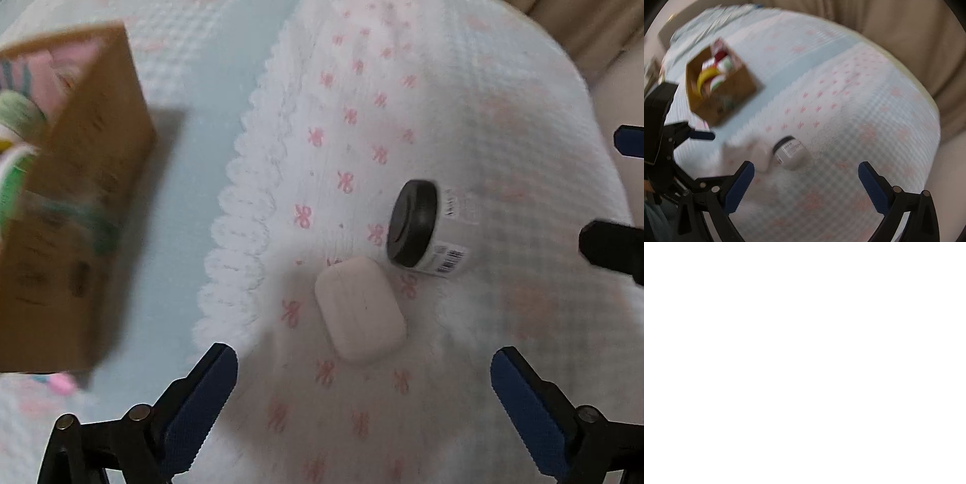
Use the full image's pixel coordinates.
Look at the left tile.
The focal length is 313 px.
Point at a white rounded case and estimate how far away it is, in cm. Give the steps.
Location: (361, 321)
Edges: (325, 323), (395, 296)
Span in the image = sqrt((395 - 325)^2 + (323 - 296)^2) = 75 px
Actual span: about 5.0 cm
Distance from the camera = focal length * actual span / span in the image = 313 * 5.0 / 75 = 20.9 cm
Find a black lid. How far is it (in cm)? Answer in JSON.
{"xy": [419, 227], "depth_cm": 17.6}
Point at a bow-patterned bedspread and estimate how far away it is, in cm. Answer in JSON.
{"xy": [366, 457], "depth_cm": 19.0}
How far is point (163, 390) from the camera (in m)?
0.162
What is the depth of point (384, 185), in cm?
25.6
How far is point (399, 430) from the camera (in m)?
0.204
